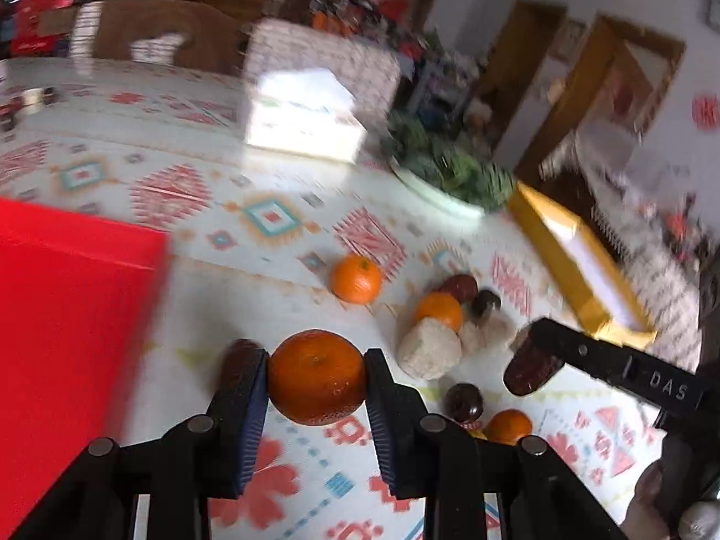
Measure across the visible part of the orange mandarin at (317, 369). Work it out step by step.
Physical size ≈ 3.3 cm
Endpoints: (317, 329), (317, 426)
Size in pixels = 426 - 329 = 97 px
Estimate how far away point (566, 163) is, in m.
1.45
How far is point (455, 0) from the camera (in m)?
3.31
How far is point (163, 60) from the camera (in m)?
0.68
